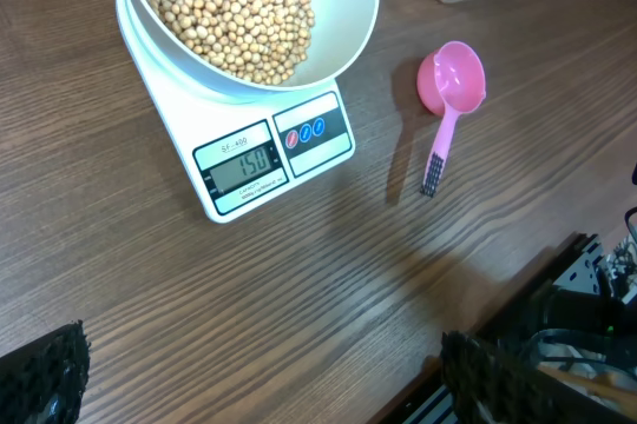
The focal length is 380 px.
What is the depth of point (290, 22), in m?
0.27
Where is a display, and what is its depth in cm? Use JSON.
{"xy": [248, 165], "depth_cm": 30.1}
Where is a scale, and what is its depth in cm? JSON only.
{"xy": [258, 143], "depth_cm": 30.4}
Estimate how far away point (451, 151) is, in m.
0.42
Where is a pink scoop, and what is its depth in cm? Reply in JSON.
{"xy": [451, 74], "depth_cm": 40.9}
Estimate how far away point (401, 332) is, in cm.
38.8
